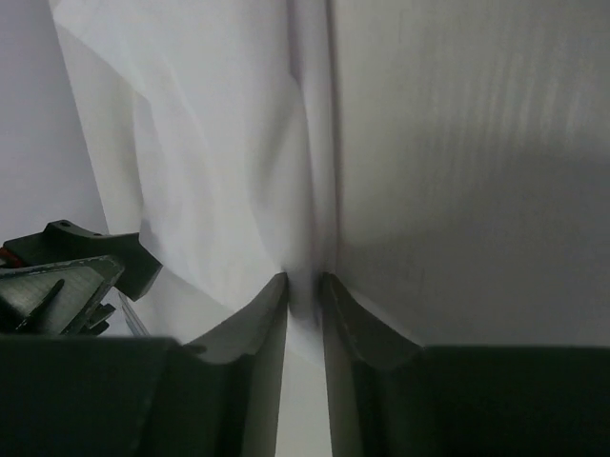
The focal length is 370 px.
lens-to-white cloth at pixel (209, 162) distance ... 22.8cm
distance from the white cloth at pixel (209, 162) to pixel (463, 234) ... 16.9cm
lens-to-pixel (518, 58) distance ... 8.1cm
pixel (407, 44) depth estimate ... 10.0cm
